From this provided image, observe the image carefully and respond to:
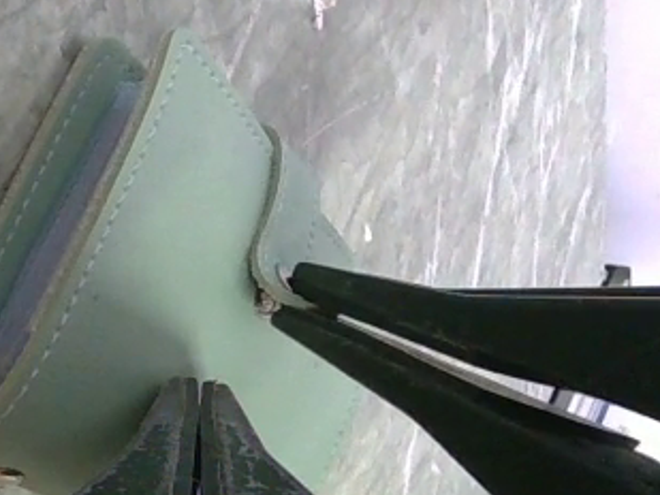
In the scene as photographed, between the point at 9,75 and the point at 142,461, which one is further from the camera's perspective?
the point at 9,75

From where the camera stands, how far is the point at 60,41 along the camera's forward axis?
5.35 inches

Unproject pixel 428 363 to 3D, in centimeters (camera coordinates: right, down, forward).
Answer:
(1.5, 1.9, 13.7)

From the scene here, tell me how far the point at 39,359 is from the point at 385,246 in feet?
0.506

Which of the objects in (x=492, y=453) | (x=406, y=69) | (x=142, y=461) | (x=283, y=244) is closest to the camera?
(x=142, y=461)

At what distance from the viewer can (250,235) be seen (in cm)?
15.8

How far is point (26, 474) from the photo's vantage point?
0.126m

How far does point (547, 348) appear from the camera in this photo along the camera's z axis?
0.403 ft

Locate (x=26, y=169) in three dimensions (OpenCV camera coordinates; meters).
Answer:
(-0.049, -0.013, 0.130)

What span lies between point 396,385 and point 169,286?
0.041 m

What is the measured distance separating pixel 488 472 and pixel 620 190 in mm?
450

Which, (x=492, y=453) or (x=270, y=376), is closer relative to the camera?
(x=492, y=453)

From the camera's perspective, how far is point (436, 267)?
295 millimetres

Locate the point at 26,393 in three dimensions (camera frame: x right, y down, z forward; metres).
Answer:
(-0.044, 0.021, 0.115)

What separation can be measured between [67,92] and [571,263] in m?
0.367

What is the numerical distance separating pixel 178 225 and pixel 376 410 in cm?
14.7

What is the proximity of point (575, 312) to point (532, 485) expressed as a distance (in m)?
0.025

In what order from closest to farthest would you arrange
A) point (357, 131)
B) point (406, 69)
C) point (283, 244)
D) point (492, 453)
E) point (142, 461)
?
point (142, 461) → point (492, 453) → point (283, 244) → point (357, 131) → point (406, 69)

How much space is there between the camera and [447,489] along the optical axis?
0.342m

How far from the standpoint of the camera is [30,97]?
0.132 m

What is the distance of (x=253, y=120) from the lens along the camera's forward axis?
156 mm

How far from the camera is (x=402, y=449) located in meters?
0.294

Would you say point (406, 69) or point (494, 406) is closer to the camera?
point (494, 406)
